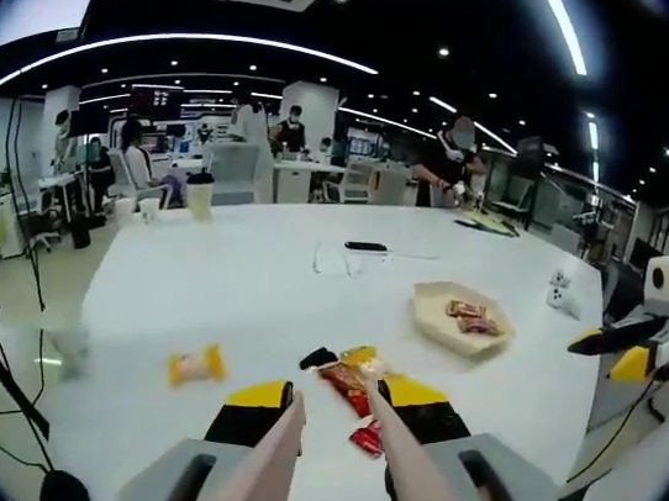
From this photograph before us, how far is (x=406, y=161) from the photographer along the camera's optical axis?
5409 mm

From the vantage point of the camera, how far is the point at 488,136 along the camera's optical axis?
14.775 feet

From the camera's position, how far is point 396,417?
7.0 cm

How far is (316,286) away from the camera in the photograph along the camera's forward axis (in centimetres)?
49.6

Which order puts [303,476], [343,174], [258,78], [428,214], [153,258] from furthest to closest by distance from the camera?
[258,78] > [343,174] > [428,214] > [153,258] > [303,476]

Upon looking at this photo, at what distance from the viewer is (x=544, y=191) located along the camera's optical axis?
386.3 centimetres

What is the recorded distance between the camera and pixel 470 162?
163.8 cm

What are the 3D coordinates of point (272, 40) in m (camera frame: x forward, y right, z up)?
(2.741, -0.866, 3.003)

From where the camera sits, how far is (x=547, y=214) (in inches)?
149.89

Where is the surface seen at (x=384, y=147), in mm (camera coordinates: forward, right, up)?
(5370, 1100, 2270)

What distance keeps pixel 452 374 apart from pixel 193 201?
775 mm

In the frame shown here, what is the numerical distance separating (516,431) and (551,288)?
70.0 cm

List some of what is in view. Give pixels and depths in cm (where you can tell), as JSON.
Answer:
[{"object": "yellow packet", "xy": [196, 364], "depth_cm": 25.0}, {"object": "cup", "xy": [199, 194], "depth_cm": 68.7}, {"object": "beige hexagonal tray", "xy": [437, 321]}, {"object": "black phone", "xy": [364, 247], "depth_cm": 70.2}, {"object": "red packet", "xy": [365, 437], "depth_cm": 21.2}]

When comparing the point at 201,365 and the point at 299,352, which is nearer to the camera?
the point at 201,365

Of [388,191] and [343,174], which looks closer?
[343,174]

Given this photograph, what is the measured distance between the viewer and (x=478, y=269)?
2.351ft

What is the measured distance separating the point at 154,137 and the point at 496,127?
5972mm

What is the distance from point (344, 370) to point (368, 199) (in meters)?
3.214
